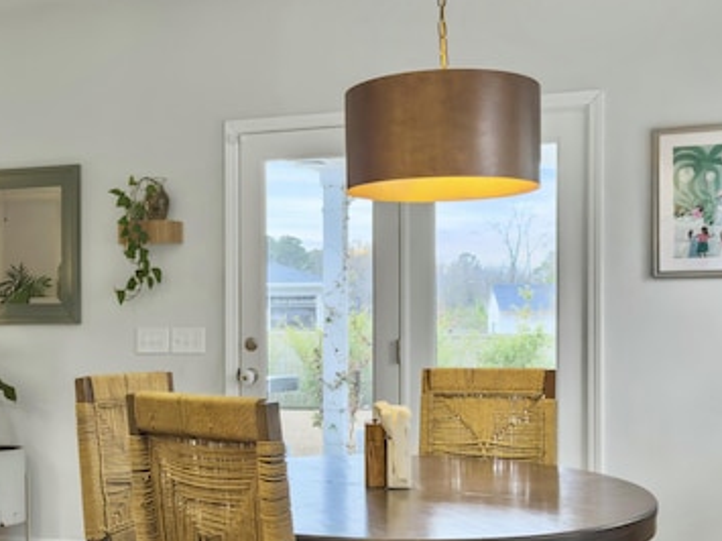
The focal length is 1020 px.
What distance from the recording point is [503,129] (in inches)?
93.2

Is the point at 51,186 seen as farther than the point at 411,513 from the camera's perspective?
Yes

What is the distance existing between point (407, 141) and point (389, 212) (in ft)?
6.96

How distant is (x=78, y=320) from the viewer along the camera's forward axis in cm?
490

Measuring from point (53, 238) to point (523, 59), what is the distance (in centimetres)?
240

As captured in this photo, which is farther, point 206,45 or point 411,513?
point 206,45

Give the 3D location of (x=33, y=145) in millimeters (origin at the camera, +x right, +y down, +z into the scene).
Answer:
(-1640, -626, 5041)

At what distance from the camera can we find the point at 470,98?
2.32m

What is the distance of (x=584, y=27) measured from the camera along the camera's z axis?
14.0 ft

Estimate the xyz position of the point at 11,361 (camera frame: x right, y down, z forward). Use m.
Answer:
(-1.77, 0.46, 5.04)

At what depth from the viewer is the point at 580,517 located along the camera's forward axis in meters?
2.07

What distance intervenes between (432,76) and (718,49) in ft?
7.29

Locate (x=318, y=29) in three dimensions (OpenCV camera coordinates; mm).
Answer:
(-195, -1080, 4619)

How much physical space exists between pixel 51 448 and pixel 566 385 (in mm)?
2506

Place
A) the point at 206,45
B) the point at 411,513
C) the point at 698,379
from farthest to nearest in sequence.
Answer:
the point at 206,45, the point at 698,379, the point at 411,513

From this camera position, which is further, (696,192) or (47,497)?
(47,497)

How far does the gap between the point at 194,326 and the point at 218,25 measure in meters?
1.41

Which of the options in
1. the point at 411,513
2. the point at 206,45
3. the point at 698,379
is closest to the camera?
the point at 411,513

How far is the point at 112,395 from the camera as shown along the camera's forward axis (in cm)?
274

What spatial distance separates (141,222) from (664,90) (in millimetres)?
2356

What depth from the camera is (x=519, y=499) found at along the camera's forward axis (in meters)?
2.29

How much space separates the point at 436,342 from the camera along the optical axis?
439 cm

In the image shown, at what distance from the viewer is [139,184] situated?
4833mm
